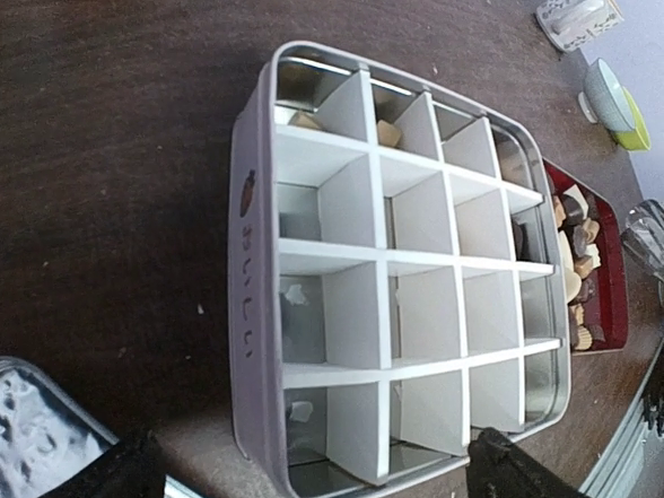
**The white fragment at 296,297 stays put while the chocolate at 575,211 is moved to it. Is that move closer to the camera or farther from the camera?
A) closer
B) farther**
A) closer

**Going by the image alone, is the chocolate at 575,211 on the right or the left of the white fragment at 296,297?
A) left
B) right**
B) right

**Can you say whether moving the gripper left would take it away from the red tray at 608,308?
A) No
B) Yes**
B) Yes

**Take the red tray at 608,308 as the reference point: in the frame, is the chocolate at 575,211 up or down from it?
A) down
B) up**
B) up

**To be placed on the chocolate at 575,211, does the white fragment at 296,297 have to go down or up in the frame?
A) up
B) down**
A) up

